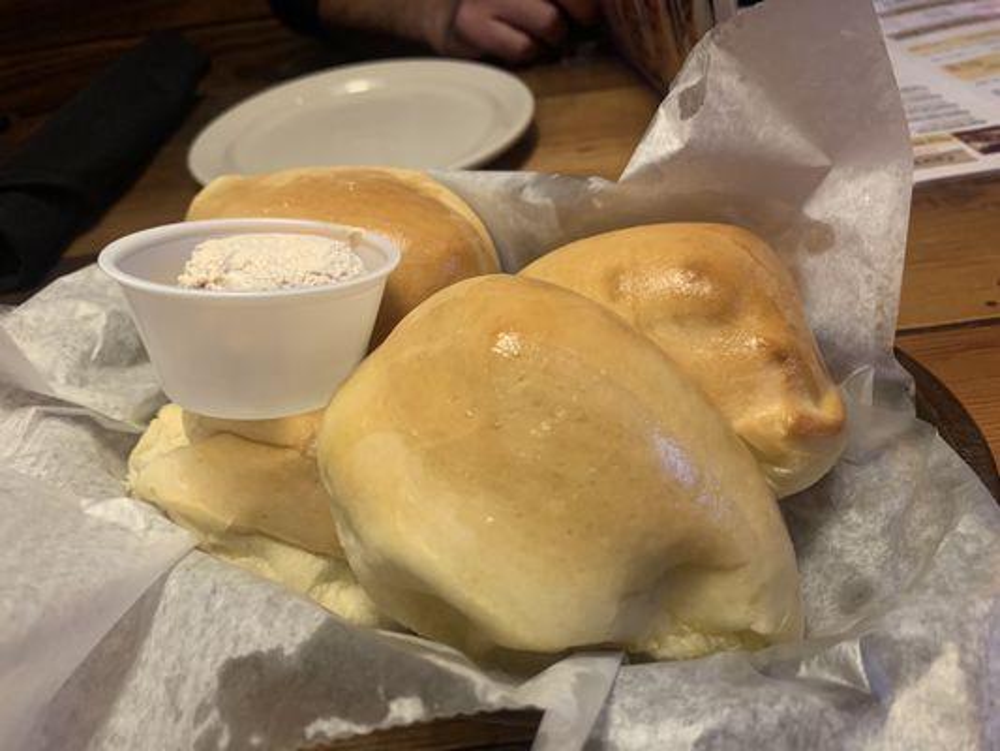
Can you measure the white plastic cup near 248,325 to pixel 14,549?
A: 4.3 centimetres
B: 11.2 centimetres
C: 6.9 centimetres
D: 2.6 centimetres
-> C
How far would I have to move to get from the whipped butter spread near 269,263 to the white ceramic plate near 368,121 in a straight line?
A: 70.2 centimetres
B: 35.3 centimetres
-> B
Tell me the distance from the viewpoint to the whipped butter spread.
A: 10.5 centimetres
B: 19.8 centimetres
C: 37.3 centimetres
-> C
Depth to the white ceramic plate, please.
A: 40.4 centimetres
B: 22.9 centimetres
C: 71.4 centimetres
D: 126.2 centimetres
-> C
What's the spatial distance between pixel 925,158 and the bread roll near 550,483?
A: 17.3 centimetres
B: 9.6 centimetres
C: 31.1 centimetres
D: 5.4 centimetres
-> C
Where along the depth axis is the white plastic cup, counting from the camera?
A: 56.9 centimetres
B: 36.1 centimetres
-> B
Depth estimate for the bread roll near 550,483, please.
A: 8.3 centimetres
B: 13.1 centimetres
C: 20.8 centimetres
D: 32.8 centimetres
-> D
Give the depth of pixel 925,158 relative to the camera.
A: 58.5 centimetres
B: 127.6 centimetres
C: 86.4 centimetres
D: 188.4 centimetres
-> A
